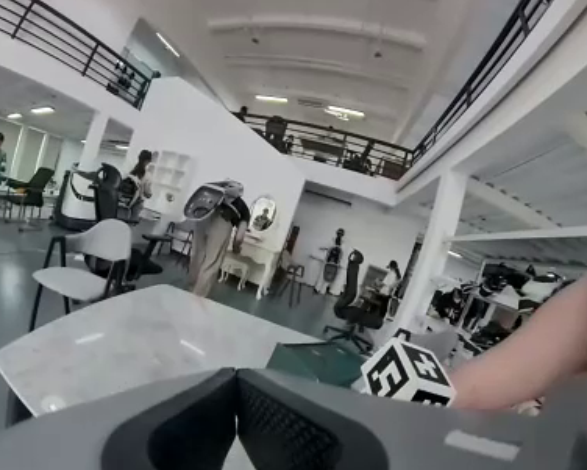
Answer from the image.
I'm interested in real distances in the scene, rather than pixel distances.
Estimate the distance that separates the spot at pixel column 150, row 122 and the spot at pixel column 113, row 316. Roughly is fine. Say it as you would aloud.
Answer: Five hundred sixty-six centimetres.
If you stretched a string from the spot at pixel column 445, row 145 straight to the spot at pixel column 91, row 220, how long would it be? Roughly is fine. Say it as you would aloud.
Answer: Five hundred ninety-five centimetres.
Quick sanity check: the spot at pixel column 445, row 145 more than 600 centimetres out from the camera? (yes/no)
Answer: No.
depth of the spot at pixel column 386, row 135
Roughly is fine. Say it as you would aloud.
Answer: Nine hundred twenty centimetres.
